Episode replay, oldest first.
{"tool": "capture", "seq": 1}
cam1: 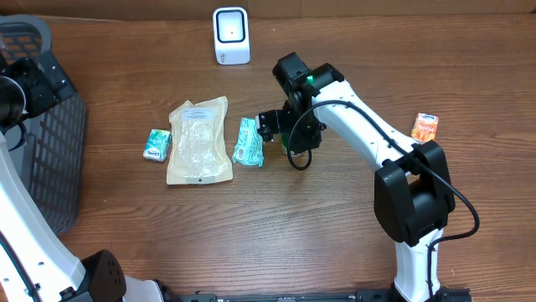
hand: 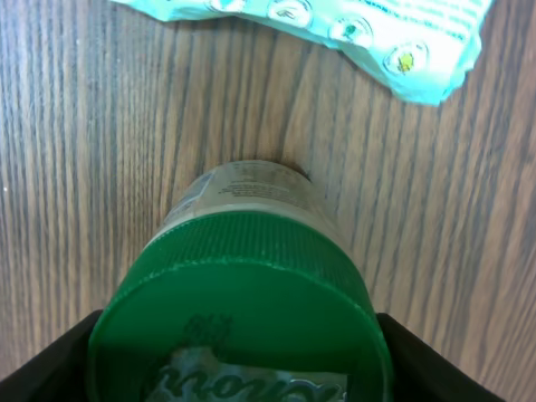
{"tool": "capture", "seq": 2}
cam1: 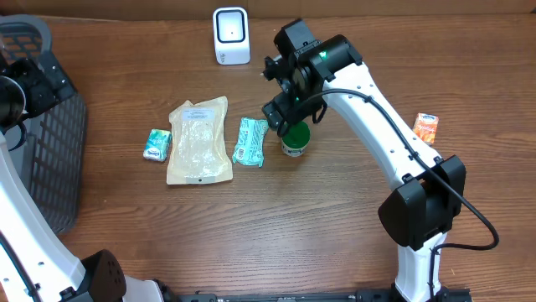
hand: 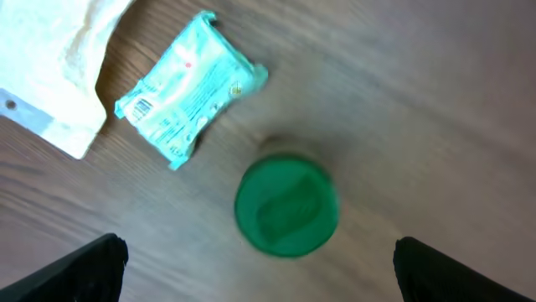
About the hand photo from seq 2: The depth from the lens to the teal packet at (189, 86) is 0.217m.
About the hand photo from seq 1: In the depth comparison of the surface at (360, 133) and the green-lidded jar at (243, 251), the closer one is the green-lidded jar at (243, 251).
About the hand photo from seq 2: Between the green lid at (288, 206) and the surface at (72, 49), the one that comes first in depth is the green lid at (288, 206).
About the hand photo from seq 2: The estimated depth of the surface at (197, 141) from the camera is 0.250m.
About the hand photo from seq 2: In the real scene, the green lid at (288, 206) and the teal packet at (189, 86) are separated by 0.125m, point to point.
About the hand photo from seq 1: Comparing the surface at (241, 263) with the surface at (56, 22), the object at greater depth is the surface at (56, 22).
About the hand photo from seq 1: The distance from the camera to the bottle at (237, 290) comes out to 0.066m.
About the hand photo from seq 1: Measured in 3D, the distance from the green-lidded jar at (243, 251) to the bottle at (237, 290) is 0.007m.
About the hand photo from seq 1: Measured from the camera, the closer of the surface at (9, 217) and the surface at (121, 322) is the surface at (121, 322).
